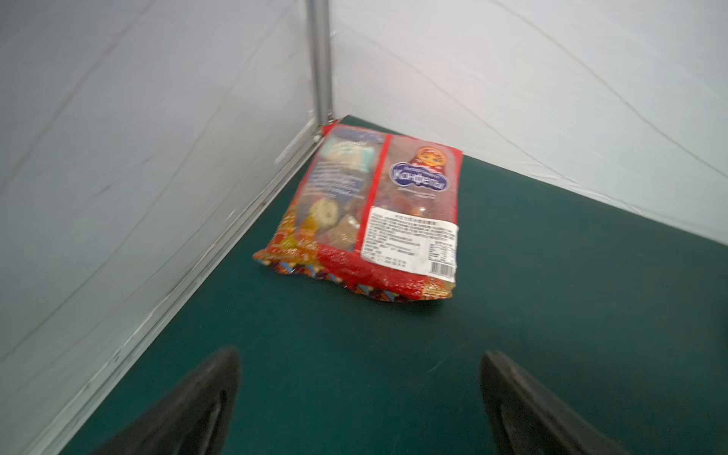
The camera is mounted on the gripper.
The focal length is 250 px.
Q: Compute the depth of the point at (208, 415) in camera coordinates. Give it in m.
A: Around 0.081 metres.
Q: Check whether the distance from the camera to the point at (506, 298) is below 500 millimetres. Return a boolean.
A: True
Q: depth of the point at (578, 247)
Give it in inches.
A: Around 12.9 inches.
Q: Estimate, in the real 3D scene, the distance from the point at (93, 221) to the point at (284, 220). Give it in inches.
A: Around 6.3 inches.
